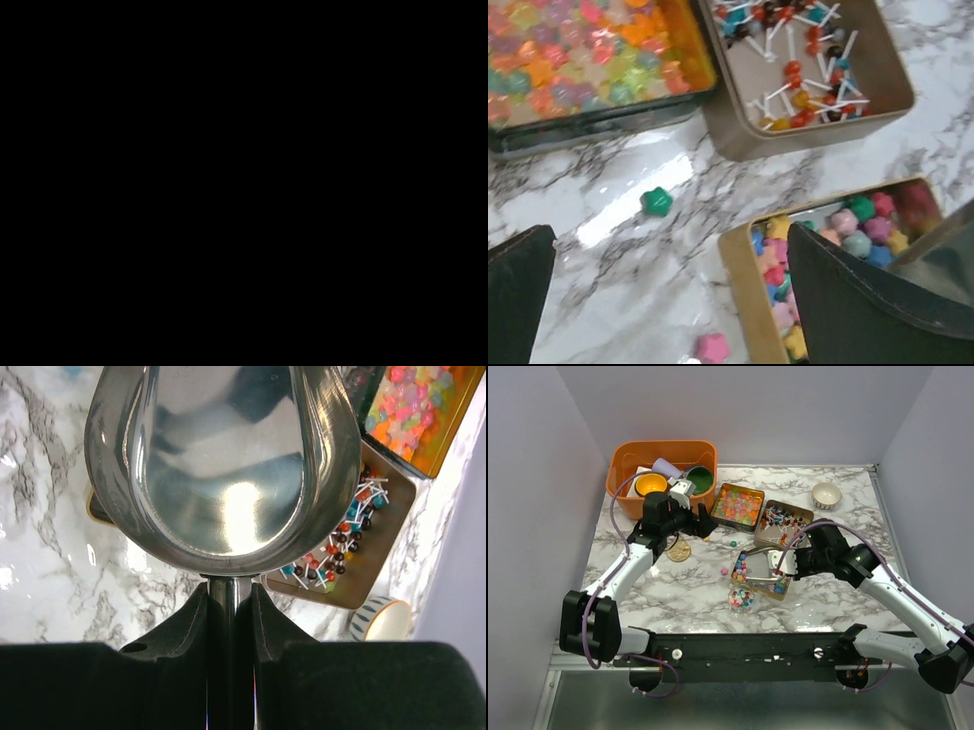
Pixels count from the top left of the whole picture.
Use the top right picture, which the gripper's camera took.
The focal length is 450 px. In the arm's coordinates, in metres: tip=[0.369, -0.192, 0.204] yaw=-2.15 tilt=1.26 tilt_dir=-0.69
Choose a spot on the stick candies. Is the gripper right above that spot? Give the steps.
Stick candies: at (790, 55)
Going straight down, the gripper lands at: (586, 294)
Error right in the image ≈ 0.178 m
Error up in the image ≈ 0.234 m
Image right, in the arm's axes = (cos(yaw), sin(yaw)) = (cos(-2.15), sin(-2.15)) = (-0.547, -0.837)
Image up, in the arm's axes = (-sin(yaw), cos(yaw)) = (0.837, -0.547)
Move = error right × image right + error up × image up = 0.178 × (-0.547, -0.837) + 0.234 × (0.837, -0.547) = (0.098, -0.277) m
Target = tip + move = (0.369, -0.192) + (0.098, -0.277) = (0.467, -0.469) m
Length of the move = √(0.098² + (-0.277)²) = 0.294 m
Lined up (within 0.02 m)? 0.294 ≥ 0.02, so no
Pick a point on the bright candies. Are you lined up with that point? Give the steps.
Bright candies: at (852, 225)
Going straight down, the gripper lands at: (586, 294)
Error right in the image ≈ 0.221 m
Error up in the image ≈ 0.064 m
Image right, in the arm's axes = (cos(yaw), sin(yaw)) = (cos(-2.15), sin(-2.15)) = (-0.547, -0.837)
Image up, in the arm's axes = (-sin(yaw), cos(yaw)) = (0.837, -0.547)
Move = error right × image right + error up × image up = 0.221 × (-0.547, -0.837) + 0.064 × (0.837, -0.547) = (-0.067, -0.220) m
Target = tip + move = (0.369, -0.192) + (-0.067, -0.220) = (0.302, -0.412) m
Length of the move = √((-0.067)² + (-0.220)²) = 0.230 m
Lined up (within 0.02 m)? 0.230 ≥ 0.02, so no
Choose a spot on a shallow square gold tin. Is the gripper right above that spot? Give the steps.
Shallow square gold tin: at (699, 55)
Going straight down, the gripper lands at: (586, 294)
Error right in the image ≈ 0.068 m
Error up in the image ≈ 0.182 m
Image right, in the arm's axes = (cos(yaw), sin(yaw)) = (cos(-2.15), sin(-2.15)) = (-0.547, -0.837)
Image up, in the arm's axes = (-sin(yaw), cos(yaw)) = (0.837, -0.547)
Move = error right × image right + error up × image up = 0.068 × (-0.547, -0.837) + 0.182 × (0.837, -0.547) = (0.115, -0.156) m
Target = tip + move = (0.369, -0.192) + (0.115, -0.156) = (0.484, -0.348) m
Length of the move = √(0.115² + (-0.156)²) = 0.194 m
Lined up (within 0.02 m)? 0.194 ≥ 0.02, so no
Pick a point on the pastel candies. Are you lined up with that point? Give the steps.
Pastel candies: at (573, 32)
Going straight down, the gripper lands at: (586, 294)
Error right in the image ≈ -0.028 m
Error up in the image ≈ 0.199 m
Image right, in the arm's axes = (cos(yaw), sin(yaw)) = (cos(-2.15), sin(-2.15)) = (-0.547, -0.837)
Image up, in the arm's axes = (-sin(yaw), cos(yaw)) = (0.837, -0.547)
Move = error right × image right + error up × image up = -0.028 × (-0.547, -0.837) + 0.199 × (0.837, -0.547) = (0.182, -0.085) m
Target = tip + move = (0.369, -0.192) + (0.182, -0.085) = (0.551, -0.277) m
Length of the move = √(0.182² + (-0.085)²) = 0.201 m
Lined up (within 0.02 m)? 0.201 ≥ 0.02, so no
